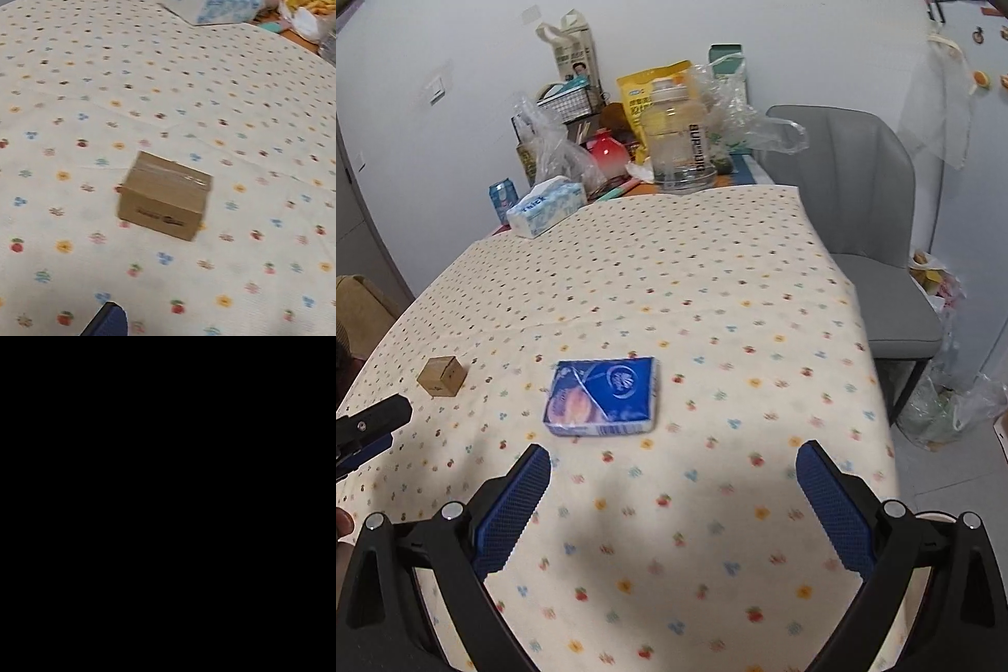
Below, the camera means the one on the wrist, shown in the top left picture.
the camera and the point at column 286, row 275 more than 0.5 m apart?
No
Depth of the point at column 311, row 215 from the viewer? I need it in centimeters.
22.9 cm
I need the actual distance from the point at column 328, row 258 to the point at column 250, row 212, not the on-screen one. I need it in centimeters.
6.4 cm
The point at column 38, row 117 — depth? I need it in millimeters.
236 mm
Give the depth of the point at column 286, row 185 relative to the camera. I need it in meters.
0.247 m
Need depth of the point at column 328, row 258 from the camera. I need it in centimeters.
20.4 cm
